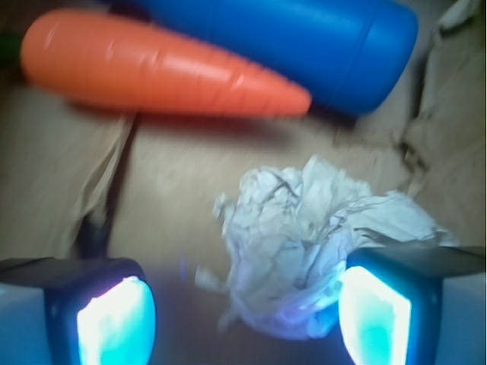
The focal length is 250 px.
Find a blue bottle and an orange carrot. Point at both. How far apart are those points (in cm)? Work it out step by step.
Blue bottle: at (344, 49), depth ~ 6.3 cm
Orange carrot: at (107, 61), depth ~ 7.0 cm
Offset across the image ~ 6.5 cm
Depth offset = 7.0 - 6.3 = 0.7 cm
Total distance = sqrt(offset across the image**2 + depth offset**2) = sqrt(6.5**2 + 0.7**2) = 6.5 cm
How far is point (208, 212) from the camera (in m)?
0.091
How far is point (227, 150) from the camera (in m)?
0.092
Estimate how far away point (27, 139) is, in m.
0.100
